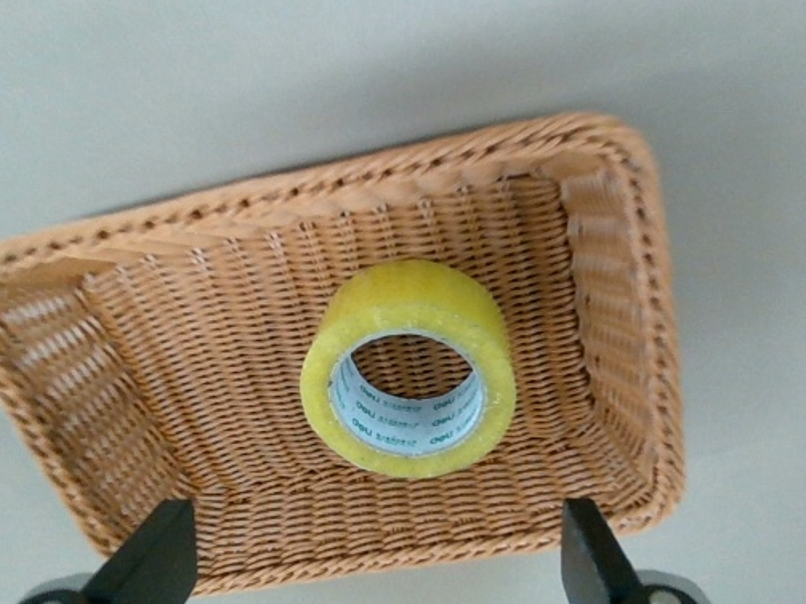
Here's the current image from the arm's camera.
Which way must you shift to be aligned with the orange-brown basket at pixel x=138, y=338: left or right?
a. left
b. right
a
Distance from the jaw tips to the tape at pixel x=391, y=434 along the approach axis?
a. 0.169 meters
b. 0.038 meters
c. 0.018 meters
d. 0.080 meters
a
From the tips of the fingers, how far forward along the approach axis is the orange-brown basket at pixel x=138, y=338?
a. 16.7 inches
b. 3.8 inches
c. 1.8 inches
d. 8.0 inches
d
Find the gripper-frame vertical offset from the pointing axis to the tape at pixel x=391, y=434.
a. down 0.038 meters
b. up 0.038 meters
a
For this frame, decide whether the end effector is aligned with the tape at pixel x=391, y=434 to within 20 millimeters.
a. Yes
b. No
b
